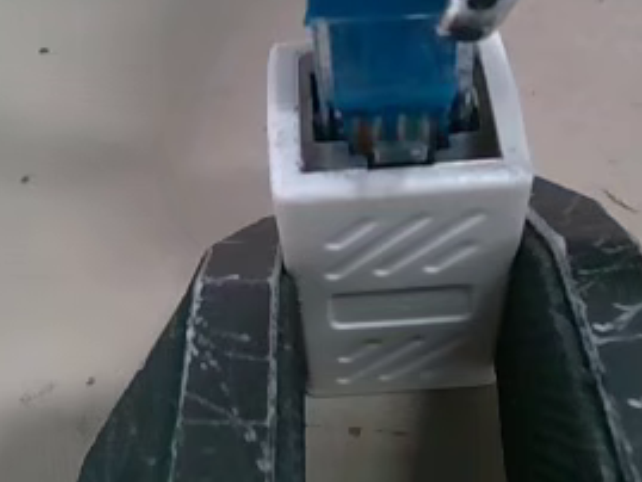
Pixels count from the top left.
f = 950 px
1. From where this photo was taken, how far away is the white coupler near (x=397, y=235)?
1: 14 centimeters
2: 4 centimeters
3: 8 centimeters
3: 8 centimeters
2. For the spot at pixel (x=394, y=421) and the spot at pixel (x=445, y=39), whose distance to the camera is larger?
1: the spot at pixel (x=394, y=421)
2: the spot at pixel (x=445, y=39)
1: the spot at pixel (x=394, y=421)
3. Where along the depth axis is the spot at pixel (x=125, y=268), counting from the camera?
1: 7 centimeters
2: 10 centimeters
2: 10 centimeters
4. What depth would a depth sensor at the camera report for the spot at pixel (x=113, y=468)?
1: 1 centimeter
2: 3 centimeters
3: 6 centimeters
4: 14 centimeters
3: 6 centimeters
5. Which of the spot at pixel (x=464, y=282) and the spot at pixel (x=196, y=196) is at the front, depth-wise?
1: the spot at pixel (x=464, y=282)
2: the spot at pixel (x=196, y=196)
1: the spot at pixel (x=464, y=282)
